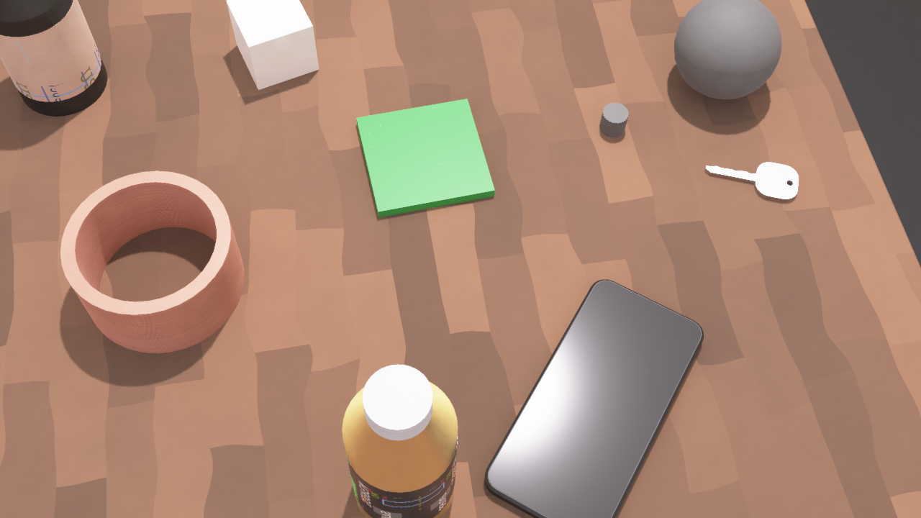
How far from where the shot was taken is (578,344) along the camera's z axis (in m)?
0.59

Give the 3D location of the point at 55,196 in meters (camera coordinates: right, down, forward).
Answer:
(-0.248, -0.039, 0.638)

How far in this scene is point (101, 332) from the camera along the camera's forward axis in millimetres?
593

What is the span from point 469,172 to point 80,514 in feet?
0.97

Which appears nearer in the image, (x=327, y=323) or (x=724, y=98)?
(x=327, y=323)

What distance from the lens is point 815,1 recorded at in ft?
6.56

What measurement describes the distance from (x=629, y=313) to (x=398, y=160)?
0.565 ft

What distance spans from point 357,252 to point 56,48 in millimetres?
216

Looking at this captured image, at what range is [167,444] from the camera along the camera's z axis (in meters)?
0.56

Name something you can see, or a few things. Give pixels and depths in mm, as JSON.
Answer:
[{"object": "tile", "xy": [424, 157], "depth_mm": 651}]

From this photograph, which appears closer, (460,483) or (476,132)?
(460,483)

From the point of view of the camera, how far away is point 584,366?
580 mm

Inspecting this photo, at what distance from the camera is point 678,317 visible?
597 millimetres

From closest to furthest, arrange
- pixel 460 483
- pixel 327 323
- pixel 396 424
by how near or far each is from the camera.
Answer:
pixel 396 424 → pixel 460 483 → pixel 327 323

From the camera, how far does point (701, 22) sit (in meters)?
0.64

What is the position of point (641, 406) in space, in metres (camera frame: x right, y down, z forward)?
(0.099, 0.080, 0.569)

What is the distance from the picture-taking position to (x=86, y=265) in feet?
1.92

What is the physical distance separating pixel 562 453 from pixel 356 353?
0.421ft
